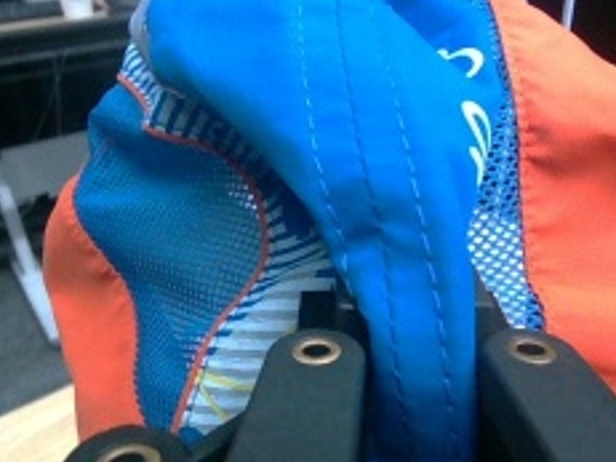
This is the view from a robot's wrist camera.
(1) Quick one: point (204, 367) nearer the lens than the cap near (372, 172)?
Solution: No.
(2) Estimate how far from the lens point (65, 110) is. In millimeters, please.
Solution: The camera is separated from point (65, 110) by 1851 millimetres.
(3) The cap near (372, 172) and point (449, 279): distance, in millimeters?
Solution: From the cap near (372, 172) to point (449, 279) it is 19 millimetres.
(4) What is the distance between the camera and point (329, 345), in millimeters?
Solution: The camera sees point (329, 345) at a depth of 76 millimetres.
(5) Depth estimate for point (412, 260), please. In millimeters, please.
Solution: The picture puts point (412, 260) at a depth of 82 millimetres.
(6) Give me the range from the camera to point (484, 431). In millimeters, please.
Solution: The range from the camera to point (484, 431) is 77 millimetres.
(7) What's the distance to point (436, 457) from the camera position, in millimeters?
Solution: In camera coordinates, point (436, 457) has a depth of 77 millimetres.
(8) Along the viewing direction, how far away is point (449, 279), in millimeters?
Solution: As far as I can tell, point (449, 279) is 80 millimetres from the camera.
